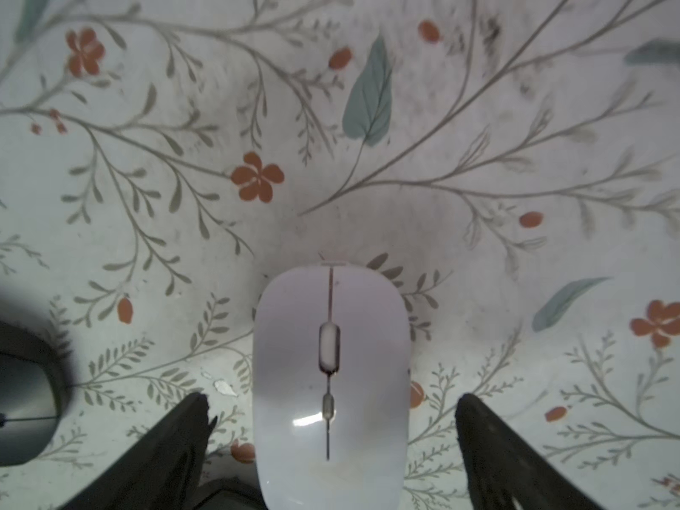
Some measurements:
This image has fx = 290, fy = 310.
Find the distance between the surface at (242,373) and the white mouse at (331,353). around 5.7 centimeters
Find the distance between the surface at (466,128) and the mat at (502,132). around 1.3 centimeters
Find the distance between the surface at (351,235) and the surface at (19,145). around 13.9 centimeters
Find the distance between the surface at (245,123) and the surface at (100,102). around 5.8 centimeters
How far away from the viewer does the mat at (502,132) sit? around 10.4 centimeters
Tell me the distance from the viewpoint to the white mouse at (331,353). around 9.5 centimeters
